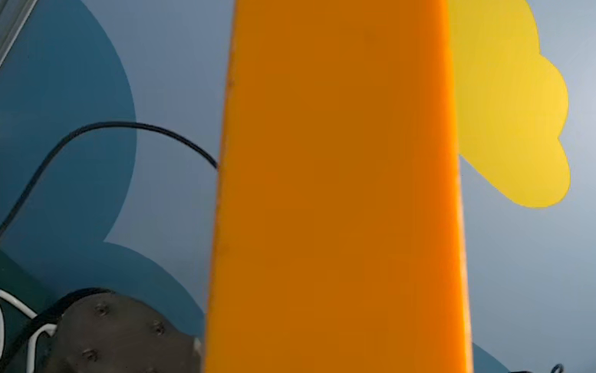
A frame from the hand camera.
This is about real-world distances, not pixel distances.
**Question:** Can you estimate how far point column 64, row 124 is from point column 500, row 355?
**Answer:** The distance is about 0.641 m.

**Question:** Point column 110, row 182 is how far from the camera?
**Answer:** Depth: 0.697 m.

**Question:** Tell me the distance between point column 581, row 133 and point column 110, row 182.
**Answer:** 0.598 m or so.

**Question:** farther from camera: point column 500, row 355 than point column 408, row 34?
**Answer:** Yes

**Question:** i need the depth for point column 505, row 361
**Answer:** I'd say 0.684 m.

